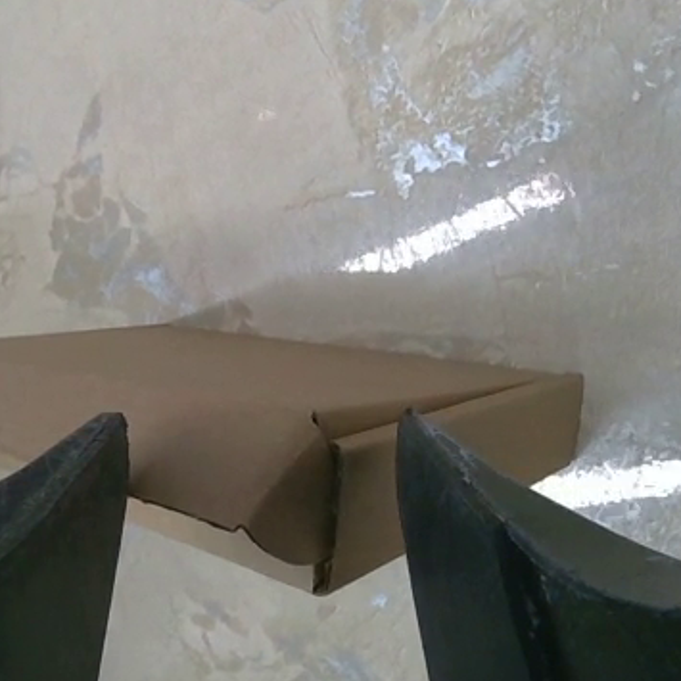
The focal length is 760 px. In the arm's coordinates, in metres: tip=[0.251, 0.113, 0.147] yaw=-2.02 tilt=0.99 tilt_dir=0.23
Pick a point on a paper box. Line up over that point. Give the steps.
Paper box: at (259, 434)
Spot straight below the gripper: (279, 424)
Offset right in the image ≈ -0.003 m
Offset up in the image ≈ -0.001 m
Image right, in the arm's axes = (cos(yaw), sin(yaw)) = (cos(-2.02), sin(-2.02)) = (-0.434, -0.901)
Image up, in the arm's axes = (-sin(yaw), cos(yaw)) = (0.901, -0.434)
Move = offset right × image right + offset up × image up = -0.003 × (-0.434, -0.901) + (-0.001) × (0.901, -0.434) = (0.000, 0.003) m
New position = tip + move = (0.251, 0.113) + (0.000, 0.003) = (0.251, 0.116) m
Distance to move = √(0.000² + 0.003²) = 0.003 m
Lined up to begin with (within 0.02 m)? 0.003 < 0.02, so yes
